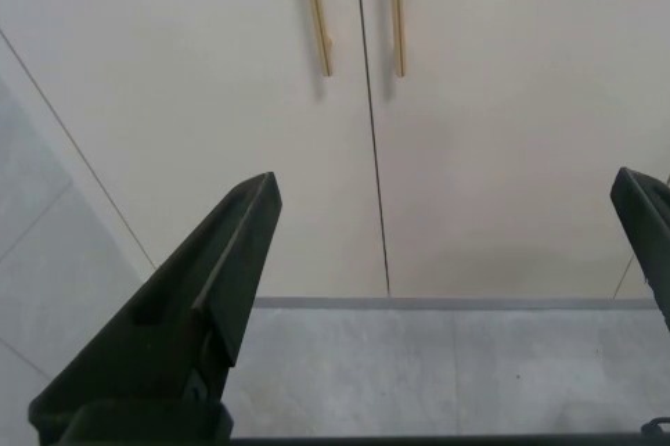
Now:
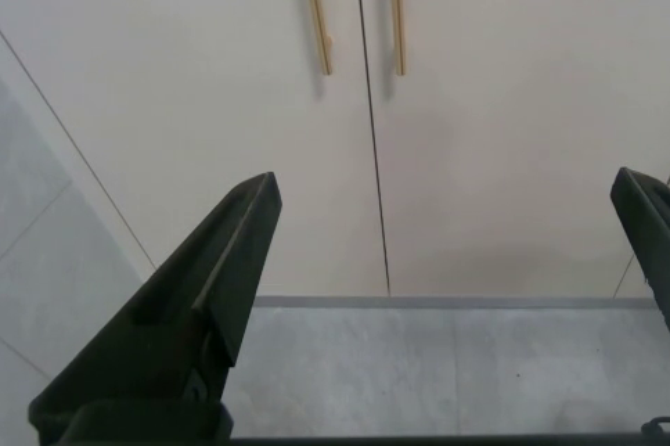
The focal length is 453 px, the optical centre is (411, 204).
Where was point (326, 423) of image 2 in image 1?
[325, 424]
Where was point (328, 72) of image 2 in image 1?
[329, 74]
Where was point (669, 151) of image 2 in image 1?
[667, 152]
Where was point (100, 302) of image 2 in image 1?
[100, 303]
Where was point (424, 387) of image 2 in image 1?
[424, 388]
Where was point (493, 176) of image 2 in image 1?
[493, 177]
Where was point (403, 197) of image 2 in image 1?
[403, 198]
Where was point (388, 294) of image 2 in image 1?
[388, 295]
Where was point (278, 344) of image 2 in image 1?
[278, 345]
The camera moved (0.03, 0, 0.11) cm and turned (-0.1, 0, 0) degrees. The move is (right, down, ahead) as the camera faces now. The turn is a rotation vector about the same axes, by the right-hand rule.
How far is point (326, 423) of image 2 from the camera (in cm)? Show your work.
In image 1: (325, 424)
Lens distortion: small
Corrected for the turn = (325, 424) rotated by (0.1, 0, 0) degrees = (325, 423)
Shift in x = 325 - 326 = -1 px, too small to triangulate
Depth ≈ 77.6 cm
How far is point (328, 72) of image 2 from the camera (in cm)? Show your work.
In image 1: (329, 74)
Lens distortion: small
Corrected for the turn = (329, 74) rotated by (0.1, 0, 0) degrees = (329, 73)
Shift in x = 329 - 328 = 1 px, too small to triangulate
Depth ≈ 50.8 cm
